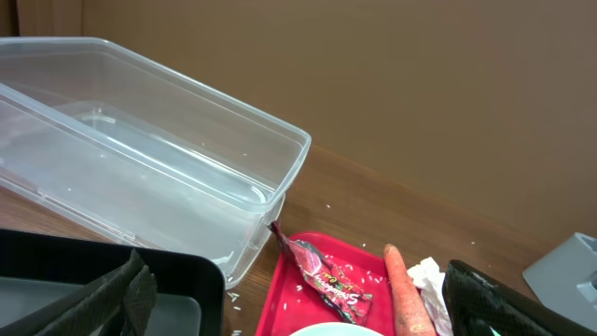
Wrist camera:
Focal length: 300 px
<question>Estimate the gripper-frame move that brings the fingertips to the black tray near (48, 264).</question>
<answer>left: 18.2 centimeters; down: 8.7 centimeters; forward: 9.4 centimeters</answer>
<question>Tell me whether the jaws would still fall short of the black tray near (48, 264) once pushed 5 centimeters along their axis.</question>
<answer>yes</answer>
